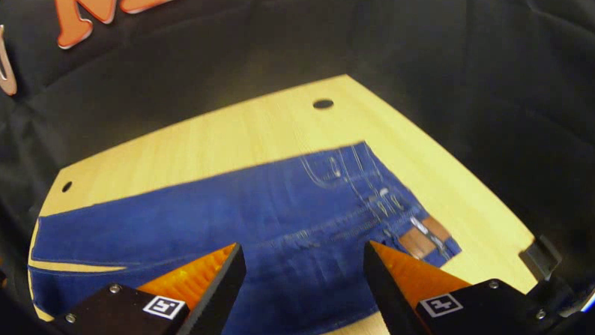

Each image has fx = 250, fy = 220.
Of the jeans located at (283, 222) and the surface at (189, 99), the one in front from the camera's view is the jeans located at (283, 222).
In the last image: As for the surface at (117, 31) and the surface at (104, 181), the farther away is the surface at (104, 181).
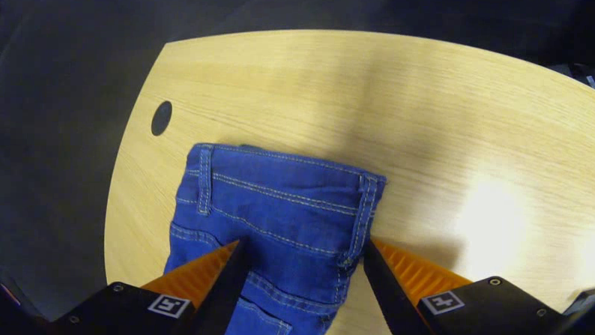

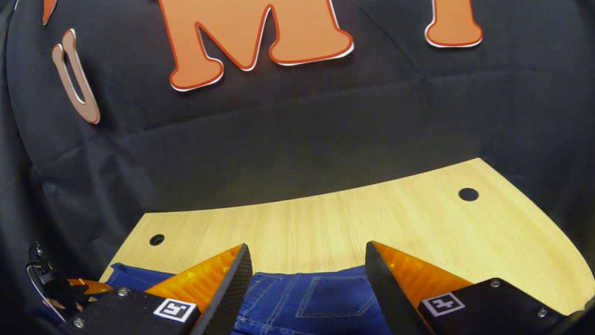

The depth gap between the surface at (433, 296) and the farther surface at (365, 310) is 0.204m.
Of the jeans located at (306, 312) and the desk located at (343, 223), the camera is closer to the jeans.
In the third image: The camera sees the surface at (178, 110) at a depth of 0.445m.
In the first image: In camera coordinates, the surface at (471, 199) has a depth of 0.320m.
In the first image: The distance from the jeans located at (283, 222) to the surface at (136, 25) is 0.546m.
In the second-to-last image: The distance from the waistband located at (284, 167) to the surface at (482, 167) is 0.134m.
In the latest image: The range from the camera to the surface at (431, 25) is 0.320m.
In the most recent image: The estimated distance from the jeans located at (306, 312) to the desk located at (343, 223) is 0.243m.
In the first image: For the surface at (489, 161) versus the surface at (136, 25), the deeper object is the surface at (489, 161).
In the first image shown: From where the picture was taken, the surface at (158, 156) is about 0.580m away.
